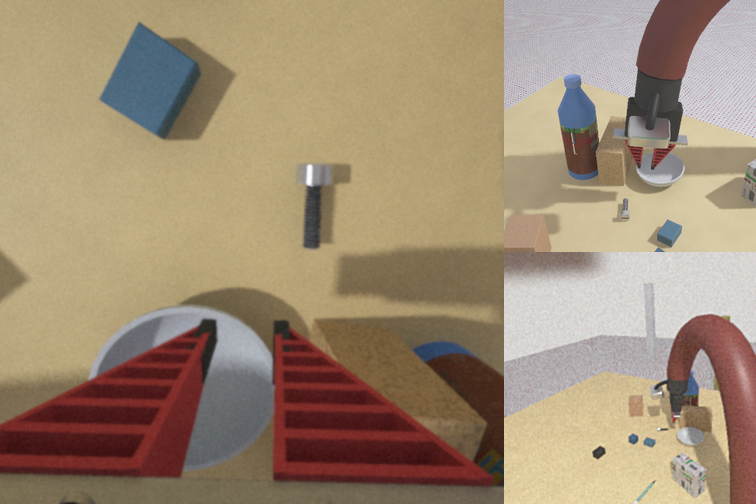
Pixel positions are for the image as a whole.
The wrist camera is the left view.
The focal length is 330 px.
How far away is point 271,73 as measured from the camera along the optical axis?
16.6cm

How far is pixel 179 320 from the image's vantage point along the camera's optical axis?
185mm

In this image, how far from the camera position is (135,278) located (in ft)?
0.61

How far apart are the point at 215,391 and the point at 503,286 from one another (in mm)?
190

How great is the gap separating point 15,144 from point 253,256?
0.13m

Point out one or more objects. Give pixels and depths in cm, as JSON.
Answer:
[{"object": "block", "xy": [151, 82], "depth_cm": 14.7}, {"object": "bowl", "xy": [226, 384], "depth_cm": 19.9}, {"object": "bolt", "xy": [312, 207], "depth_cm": 16.9}]

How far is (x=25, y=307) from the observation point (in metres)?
0.18

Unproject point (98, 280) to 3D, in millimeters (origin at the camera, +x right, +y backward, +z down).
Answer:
(-81, -184, 15)

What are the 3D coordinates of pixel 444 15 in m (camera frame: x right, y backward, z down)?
(0.097, -0.165, -0.119)

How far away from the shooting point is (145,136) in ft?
0.56

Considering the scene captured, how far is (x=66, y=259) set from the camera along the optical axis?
7.10 inches

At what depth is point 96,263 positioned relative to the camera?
7.16 inches

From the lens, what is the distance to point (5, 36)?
6.17 inches

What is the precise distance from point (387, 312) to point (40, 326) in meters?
0.20

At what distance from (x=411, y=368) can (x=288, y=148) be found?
0.411ft
